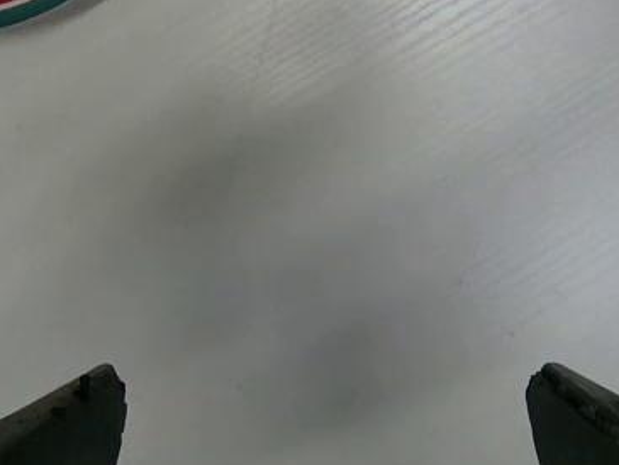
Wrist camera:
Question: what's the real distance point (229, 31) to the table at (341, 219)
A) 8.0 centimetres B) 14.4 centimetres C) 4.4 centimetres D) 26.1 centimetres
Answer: A

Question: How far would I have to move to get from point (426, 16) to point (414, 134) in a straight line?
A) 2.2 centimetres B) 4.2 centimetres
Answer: B

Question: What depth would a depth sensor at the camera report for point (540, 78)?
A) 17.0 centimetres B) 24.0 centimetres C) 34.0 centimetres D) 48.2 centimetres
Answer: B

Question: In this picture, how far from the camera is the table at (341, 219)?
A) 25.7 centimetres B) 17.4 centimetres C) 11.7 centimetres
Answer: A

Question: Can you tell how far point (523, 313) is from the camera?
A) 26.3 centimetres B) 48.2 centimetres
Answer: A

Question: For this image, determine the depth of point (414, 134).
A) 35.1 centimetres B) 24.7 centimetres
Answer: B

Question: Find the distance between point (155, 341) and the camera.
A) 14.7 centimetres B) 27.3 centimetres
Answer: B

